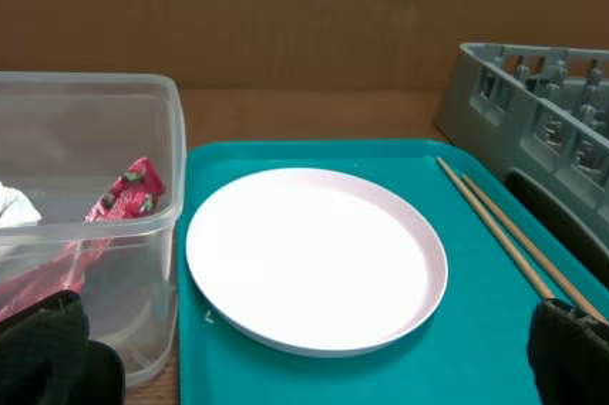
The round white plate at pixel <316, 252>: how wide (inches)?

About 7.1 inches.

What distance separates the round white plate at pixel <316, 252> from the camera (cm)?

About 34.7 centimetres from the camera.

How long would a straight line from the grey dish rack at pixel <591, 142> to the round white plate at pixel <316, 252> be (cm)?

Somewhere around 23.8 centimetres.

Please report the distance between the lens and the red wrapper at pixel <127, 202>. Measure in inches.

Roughly 11.4 inches from the viewpoint.

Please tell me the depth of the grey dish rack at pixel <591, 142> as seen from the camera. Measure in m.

That's 0.370 metres.

